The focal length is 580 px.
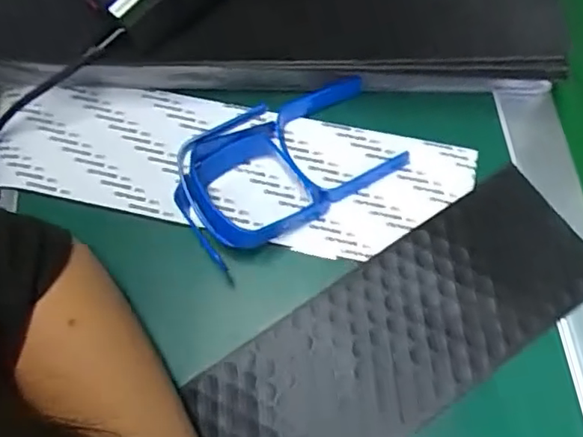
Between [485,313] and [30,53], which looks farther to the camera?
[30,53]

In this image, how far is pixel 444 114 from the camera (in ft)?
1.450

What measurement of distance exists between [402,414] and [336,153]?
0.179 meters

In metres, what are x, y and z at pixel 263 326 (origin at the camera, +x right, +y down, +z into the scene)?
(-0.017, 0.068, 0.371)

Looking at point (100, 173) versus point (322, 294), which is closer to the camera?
point (322, 294)

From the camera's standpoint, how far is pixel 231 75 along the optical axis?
1.368ft

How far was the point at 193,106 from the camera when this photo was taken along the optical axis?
1.427 ft

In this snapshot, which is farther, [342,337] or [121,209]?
[121,209]

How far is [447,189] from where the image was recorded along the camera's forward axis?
394 mm

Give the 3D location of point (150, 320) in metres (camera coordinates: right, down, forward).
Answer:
(-0.088, 0.064, 0.372)

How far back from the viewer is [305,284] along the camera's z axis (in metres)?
0.378

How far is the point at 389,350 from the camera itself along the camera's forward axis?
36.0 cm

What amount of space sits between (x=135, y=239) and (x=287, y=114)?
137 millimetres

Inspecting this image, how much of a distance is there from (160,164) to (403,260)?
182mm

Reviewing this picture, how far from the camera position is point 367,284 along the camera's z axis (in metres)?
0.372

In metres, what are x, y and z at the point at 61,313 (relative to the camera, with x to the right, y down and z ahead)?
(-0.118, 0.049, 0.309)

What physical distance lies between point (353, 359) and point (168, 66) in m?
0.231

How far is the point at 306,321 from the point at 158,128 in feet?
0.580

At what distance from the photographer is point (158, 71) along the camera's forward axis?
411 mm

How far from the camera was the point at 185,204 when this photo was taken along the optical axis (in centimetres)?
38.1

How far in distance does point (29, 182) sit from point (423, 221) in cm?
27.3
